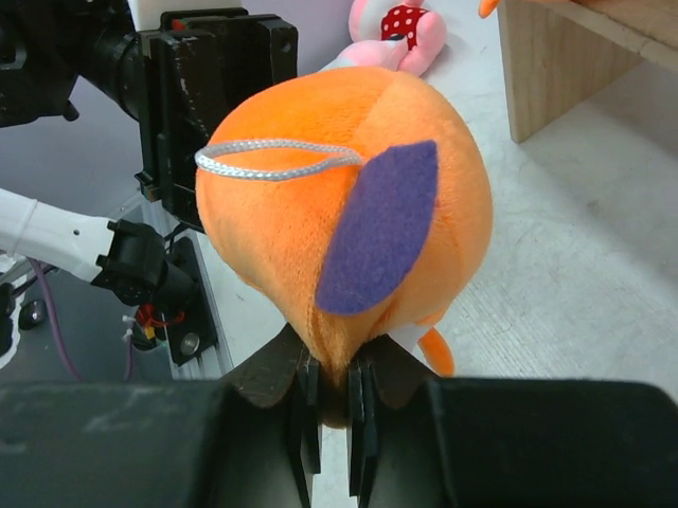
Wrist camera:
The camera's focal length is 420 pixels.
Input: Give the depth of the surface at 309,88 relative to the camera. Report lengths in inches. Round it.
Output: 4in or so.
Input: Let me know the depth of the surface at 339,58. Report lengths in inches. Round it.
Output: It's roughly 22in from the lens.
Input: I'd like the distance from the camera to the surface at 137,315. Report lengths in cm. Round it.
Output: Looks like 60cm.
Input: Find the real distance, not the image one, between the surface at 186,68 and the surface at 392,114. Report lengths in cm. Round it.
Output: The distance is about 11cm.
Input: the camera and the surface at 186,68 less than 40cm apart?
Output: Yes
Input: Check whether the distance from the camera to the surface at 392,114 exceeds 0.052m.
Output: Yes
